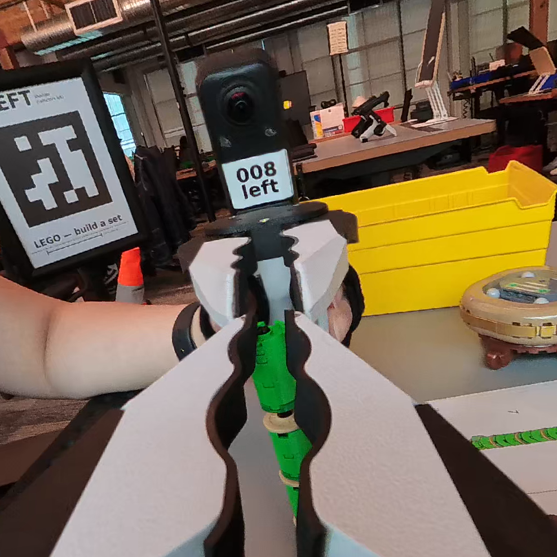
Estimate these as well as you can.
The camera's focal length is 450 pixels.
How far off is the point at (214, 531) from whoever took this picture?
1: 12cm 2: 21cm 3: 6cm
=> 3
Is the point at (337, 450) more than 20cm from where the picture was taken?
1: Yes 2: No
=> 2
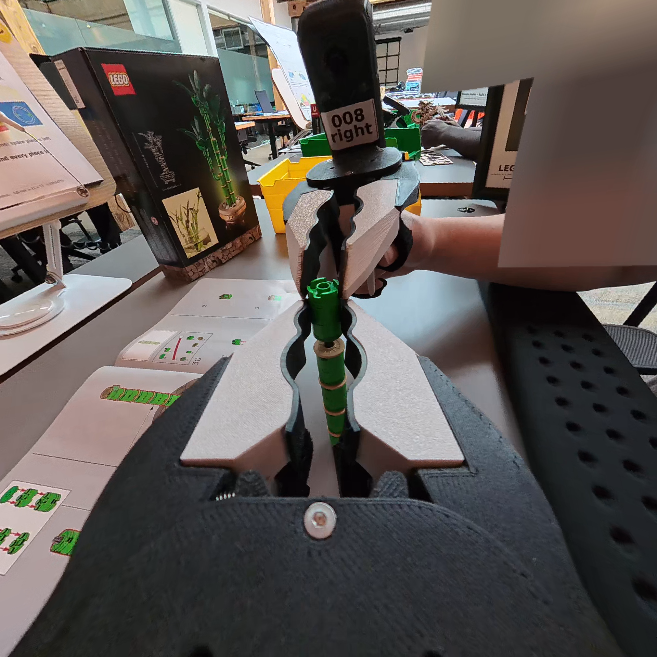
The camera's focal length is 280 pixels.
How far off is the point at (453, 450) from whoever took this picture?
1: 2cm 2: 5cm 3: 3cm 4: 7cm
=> 4
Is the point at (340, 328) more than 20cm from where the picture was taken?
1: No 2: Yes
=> 1
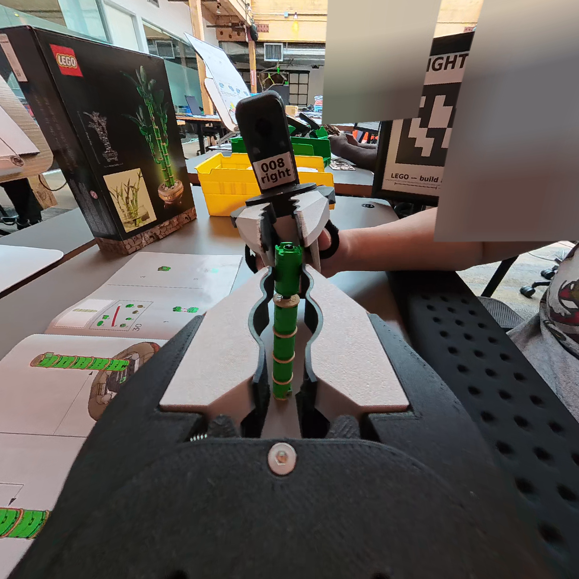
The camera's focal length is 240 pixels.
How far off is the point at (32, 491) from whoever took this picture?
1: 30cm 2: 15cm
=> 2
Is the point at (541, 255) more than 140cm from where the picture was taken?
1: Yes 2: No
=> 1
